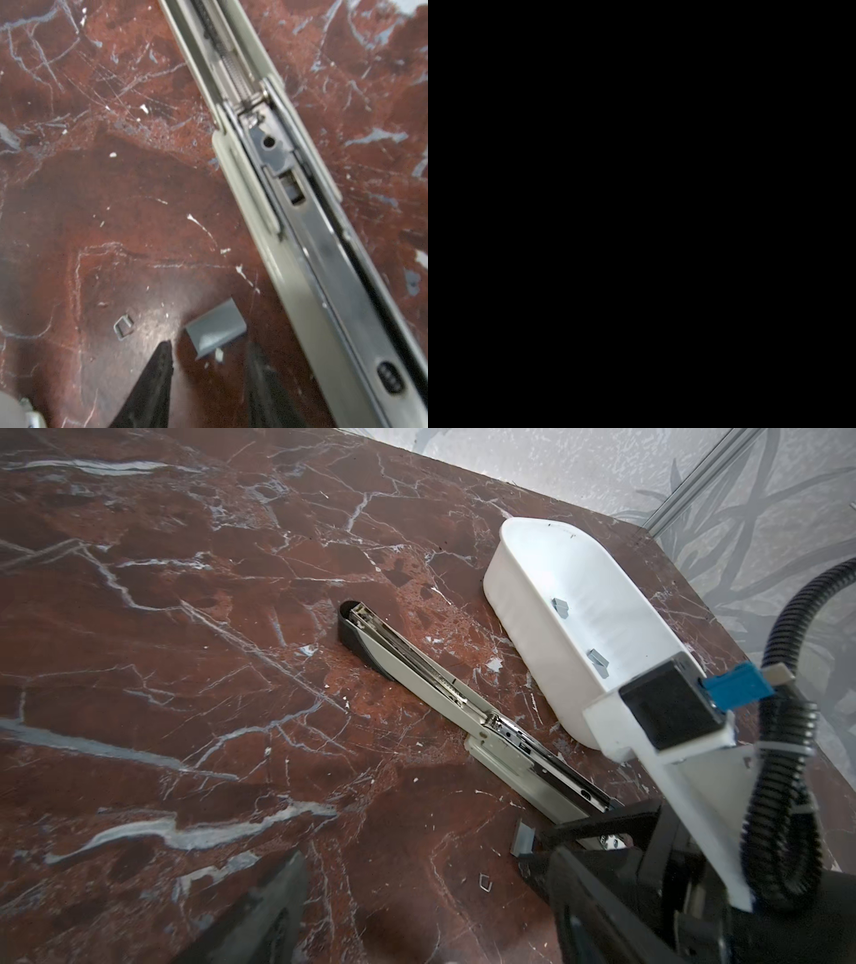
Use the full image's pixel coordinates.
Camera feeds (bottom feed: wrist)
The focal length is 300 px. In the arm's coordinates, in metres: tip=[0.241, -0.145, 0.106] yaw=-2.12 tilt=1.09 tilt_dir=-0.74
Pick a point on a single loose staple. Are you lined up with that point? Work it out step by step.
Single loose staple: pixel (486, 882)
Going straight down, the gripper lands at: (363, 887)
Offset right in the picture: about 0.080 m
Offset up in the picture: about 0.003 m
Picture right, in the arm's axes = (cos(yaw), sin(yaw)) = (cos(-2.12), sin(-2.12)) = (-0.522, -0.853)
Picture up, in the arm's axes = (-sin(yaw), cos(yaw)) = (0.853, -0.522)
Move = offset right * picture right + offset up * picture up = 0.080 * (-0.522, -0.853) + 0.003 * (0.853, -0.522) = (-0.039, -0.070) m
Goal = tip + move = (0.241, -0.145) + (-0.039, -0.070) = (0.202, -0.215) m
Length of the move = sqrt((-0.039)^2 + (-0.070)^2) = 0.080 m
Lined up (within 0.02 m)? 0.080 >= 0.02, so no
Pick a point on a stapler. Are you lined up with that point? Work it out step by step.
Stapler: pixel (444, 687)
Going straight down, the gripper lands at: (363, 887)
Offset right in the picture: about 0.044 m
Offset up in the picture: about 0.120 m
Picture right, in the arm's axes = (cos(yaw), sin(yaw)) = (cos(-2.12), sin(-2.12)) = (-0.522, -0.853)
Picture up, in the arm's axes = (-sin(yaw), cos(yaw)) = (0.853, -0.522)
Move = offset right * picture right + offset up * picture up = 0.044 * (-0.522, -0.853) + 0.120 * (0.853, -0.522) = (0.079, -0.100) m
Goal = tip + move = (0.241, -0.145) + (0.079, -0.100) = (0.320, -0.245) m
Length of the move = sqrt(0.079^2 + (-0.100)^2) = 0.127 m
Lined up (within 0.02 m)? 0.127 >= 0.02, so no
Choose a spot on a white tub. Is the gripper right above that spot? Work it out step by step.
White tub: pixel (517, 583)
Going straight down, the gripper lands at: (363, 887)
Offset right in the picture: about 0.111 m
Offset up in the picture: about 0.230 m
Picture right, in the arm's axes = (cos(yaw), sin(yaw)) = (cos(-2.12), sin(-2.12)) = (-0.522, -0.853)
Picture up, in the arm's axes = (-sin(yaw), cos(yaw)) = (0.853, -0.522)
Move = offset right * picture right + offset up * picture up = 0.111 * (-0.522, -0.853) + 0.230 * (0.853, -0.522) = (0.138, -0.215) m
Goal = tip + move = (0.241, -0.145) + (0.138, -0.215) = (0.379, -0.360) m
Length of the move = sqrt(0.138^2 + (-0.215)^2) = 0.255 m
Lined up (within 0.02 m)? 0.255 >= 0.02, so no
